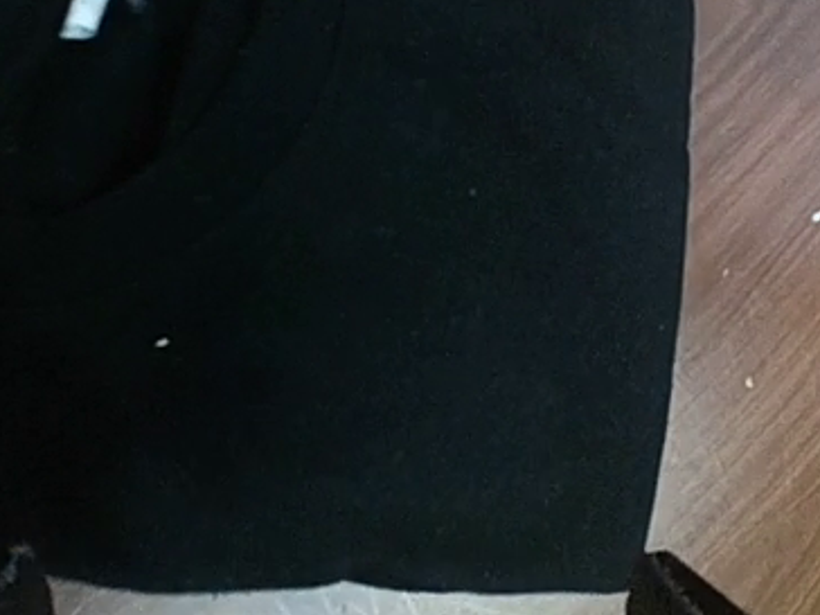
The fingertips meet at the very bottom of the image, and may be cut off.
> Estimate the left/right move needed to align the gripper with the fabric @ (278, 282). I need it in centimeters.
1.5 centimeters to the left
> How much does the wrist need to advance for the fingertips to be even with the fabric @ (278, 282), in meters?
0.106 meters
